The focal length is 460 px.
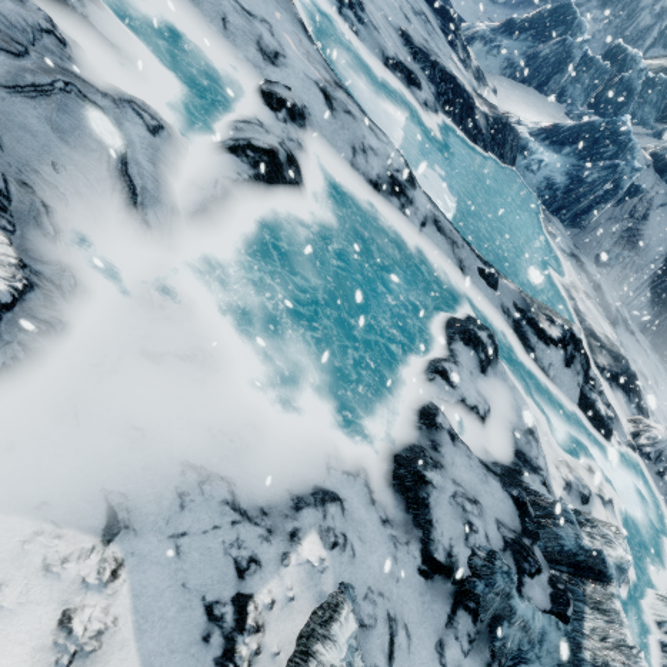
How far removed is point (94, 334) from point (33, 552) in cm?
171

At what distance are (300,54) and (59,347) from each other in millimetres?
8026

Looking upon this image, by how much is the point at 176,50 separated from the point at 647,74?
163 feet

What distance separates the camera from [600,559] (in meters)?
5.57

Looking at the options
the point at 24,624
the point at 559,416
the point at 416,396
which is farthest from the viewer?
the point at 559,416

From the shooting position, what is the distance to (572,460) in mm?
9692

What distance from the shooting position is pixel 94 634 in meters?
2.44

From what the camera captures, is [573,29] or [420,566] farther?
[573,29]

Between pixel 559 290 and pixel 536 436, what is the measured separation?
12.5 meters

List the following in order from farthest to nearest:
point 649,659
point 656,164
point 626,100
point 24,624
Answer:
1. point 626,100
2. point 656,164
3. point 649,659
4. point 24,624

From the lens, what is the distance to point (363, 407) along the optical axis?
5.86 m

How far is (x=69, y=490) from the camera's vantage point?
2.95 meters

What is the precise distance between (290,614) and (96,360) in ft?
8.03

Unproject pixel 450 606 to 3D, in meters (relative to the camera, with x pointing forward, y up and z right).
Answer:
(4.41, -2.83, 1.21)

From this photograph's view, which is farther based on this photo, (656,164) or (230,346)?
(656,164)

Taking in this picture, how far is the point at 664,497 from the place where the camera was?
13.9m

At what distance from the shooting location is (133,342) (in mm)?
3893

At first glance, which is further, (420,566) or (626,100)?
(626,100)

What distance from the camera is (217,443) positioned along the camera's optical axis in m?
3.86

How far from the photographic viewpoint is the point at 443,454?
5.78 metres

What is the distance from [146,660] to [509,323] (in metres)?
10.5

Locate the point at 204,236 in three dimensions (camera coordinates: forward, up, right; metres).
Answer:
(5.25, 1.04, -1.41)

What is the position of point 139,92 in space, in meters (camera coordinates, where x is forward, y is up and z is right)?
(5.83, 2.80, -2.28)
